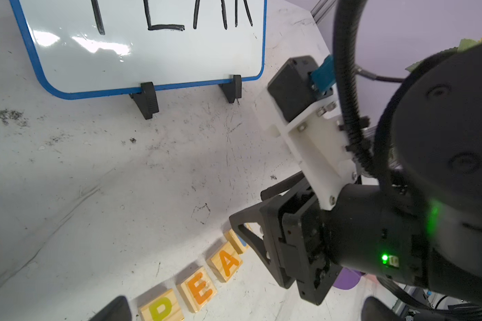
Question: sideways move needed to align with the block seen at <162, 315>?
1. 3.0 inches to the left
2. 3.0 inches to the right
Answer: 1.

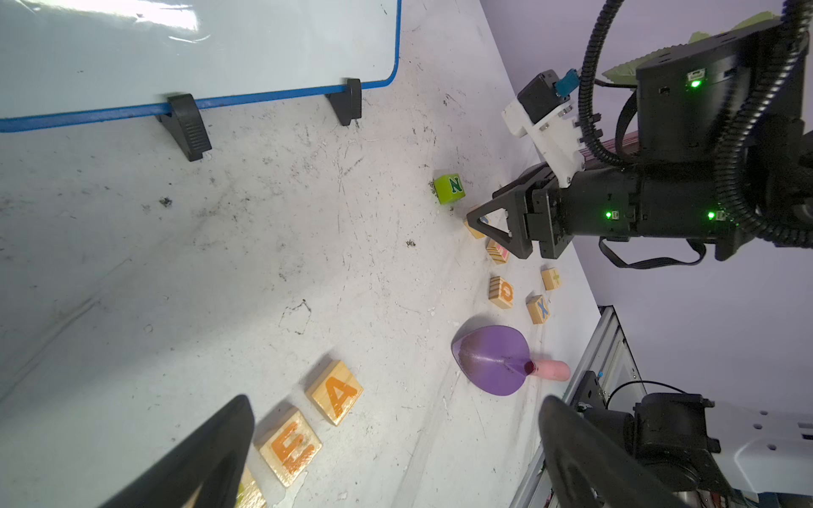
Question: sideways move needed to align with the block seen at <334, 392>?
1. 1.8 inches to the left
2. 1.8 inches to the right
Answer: 1.

